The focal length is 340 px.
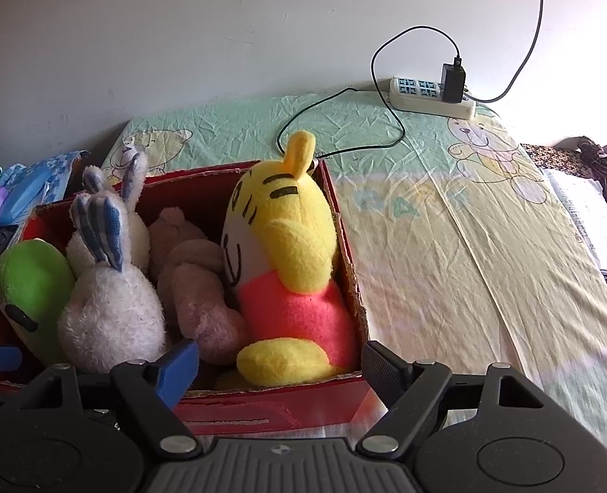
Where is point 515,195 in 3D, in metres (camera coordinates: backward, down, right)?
(-0.444, -0.079, 0.319)

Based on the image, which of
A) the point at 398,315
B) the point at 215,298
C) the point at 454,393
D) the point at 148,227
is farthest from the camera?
the point at 398,315

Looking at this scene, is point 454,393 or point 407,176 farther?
point 407,176

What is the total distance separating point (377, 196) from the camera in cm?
44.4

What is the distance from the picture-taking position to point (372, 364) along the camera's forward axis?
123 mm

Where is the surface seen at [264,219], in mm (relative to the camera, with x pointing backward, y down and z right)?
(-202, -16, -23)

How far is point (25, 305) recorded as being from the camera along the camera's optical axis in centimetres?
18.2

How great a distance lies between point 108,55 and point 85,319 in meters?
0.60

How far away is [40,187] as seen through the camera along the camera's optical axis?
0.51 m

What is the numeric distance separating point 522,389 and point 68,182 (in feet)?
2.30

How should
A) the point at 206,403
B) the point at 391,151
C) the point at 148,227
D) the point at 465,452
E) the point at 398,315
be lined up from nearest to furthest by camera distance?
the point at 465,452
the point at 206,403
the point at 148,227
the point at 398,315
the point at 391,151

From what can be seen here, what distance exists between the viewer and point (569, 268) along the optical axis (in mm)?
357

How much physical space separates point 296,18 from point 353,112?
0.675ft

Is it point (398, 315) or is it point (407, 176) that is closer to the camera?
point (398, 315)

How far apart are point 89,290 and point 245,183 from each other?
0.12 meters

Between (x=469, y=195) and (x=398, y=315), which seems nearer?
(x=398, y=315)

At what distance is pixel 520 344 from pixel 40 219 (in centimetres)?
51.2

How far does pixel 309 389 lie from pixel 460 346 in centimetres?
20.6

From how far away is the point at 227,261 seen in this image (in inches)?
9.31

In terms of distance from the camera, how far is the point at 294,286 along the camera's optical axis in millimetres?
196

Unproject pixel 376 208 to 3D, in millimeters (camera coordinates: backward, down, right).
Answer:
(-429, -48, 92)

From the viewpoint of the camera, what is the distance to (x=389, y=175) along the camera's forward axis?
47.0 centimetres

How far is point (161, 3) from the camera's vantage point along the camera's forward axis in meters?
0.47
